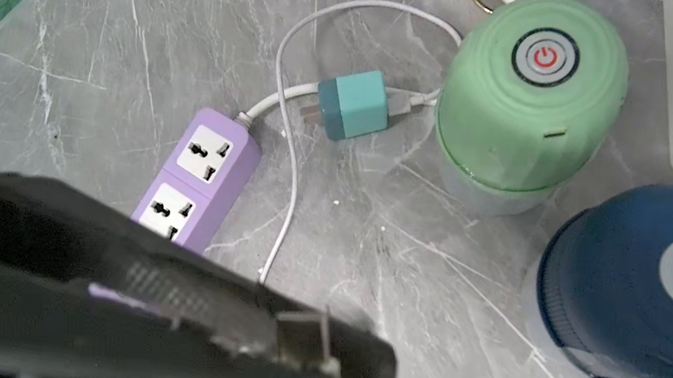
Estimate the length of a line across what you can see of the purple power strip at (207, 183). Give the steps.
Actual size ~ 5.8 cm
Opposite edges: (167, 159), (234, 199)
Size in pixels = sqrt((234 - 167)**2 + (199 - 159)**2) = 78 px
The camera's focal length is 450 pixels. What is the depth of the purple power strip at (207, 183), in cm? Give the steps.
Distance = focal length * actual size / size in pixels = 450 * 5.8 / 78 = 33.5 cm
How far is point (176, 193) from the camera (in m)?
0.327
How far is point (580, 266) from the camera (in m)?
0.196
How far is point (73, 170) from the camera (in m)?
0.390
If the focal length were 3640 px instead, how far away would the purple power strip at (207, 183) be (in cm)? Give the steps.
Distance = focal length * actual size / size in pixels = 3640 * 5.8 / 78 = 270.7 cm
